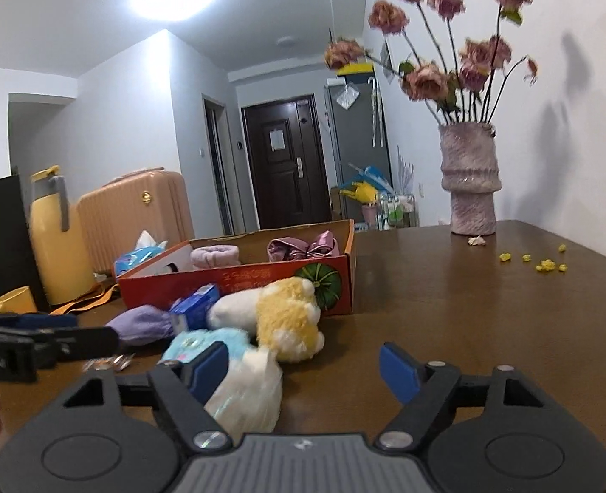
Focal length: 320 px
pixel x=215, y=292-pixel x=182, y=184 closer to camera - Pixel x=215, y=292
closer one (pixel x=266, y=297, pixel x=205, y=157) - Pixel x=266, y=297
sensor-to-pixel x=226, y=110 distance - 167.9in
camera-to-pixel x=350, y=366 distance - 10.1in
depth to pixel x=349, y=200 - 126.4in
